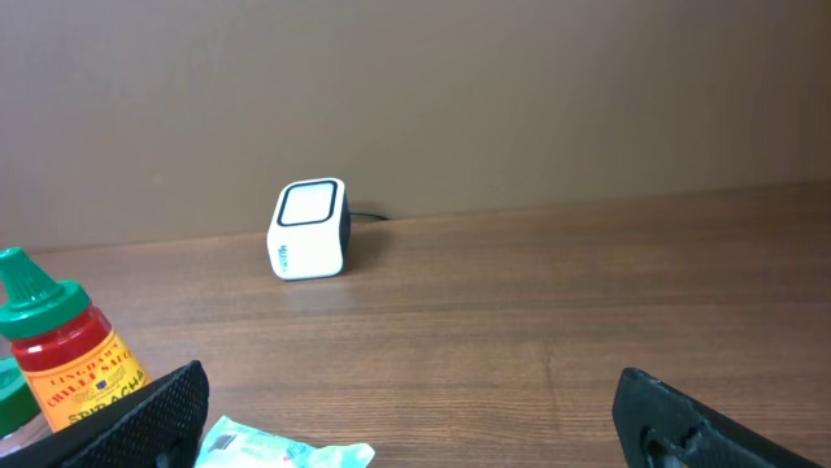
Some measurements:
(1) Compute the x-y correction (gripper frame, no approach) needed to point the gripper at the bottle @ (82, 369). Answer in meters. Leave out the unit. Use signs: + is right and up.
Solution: [-0.185, -0.096]
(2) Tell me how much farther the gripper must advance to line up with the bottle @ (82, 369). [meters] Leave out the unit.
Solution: 0.107
